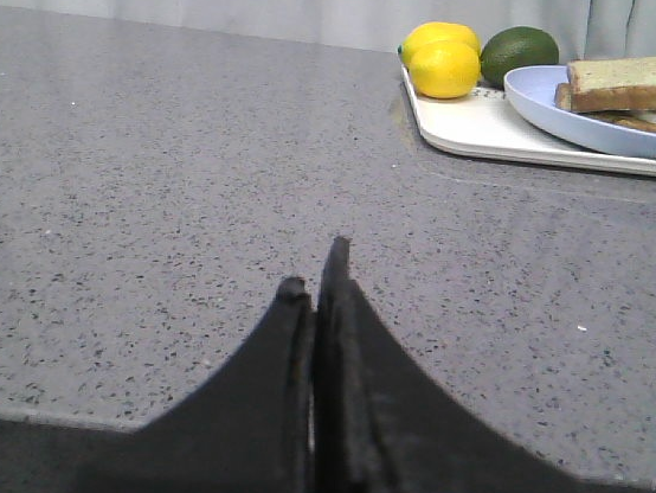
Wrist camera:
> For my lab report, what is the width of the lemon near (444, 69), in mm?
It's about 68 mm across.
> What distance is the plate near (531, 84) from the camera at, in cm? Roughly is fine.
59 cm or so.
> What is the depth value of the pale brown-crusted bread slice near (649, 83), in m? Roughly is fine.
Around 0.47 m.
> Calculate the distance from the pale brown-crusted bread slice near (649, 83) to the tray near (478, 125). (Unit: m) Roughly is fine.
I get 0.13 m.
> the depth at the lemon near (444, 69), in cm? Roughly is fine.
Somewhere near 54 cm.
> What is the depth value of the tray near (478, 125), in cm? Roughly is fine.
About 51 cm.
